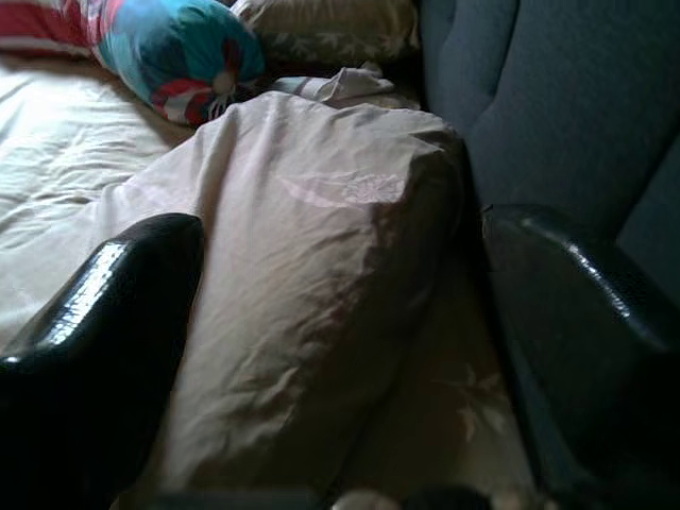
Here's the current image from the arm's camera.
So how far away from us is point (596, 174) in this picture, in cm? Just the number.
24.4
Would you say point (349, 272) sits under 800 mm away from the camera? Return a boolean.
true
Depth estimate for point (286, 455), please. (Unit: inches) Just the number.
10.0
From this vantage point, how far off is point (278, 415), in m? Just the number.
0.256
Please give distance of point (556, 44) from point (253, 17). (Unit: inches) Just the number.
25.5
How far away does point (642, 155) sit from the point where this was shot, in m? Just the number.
0.209
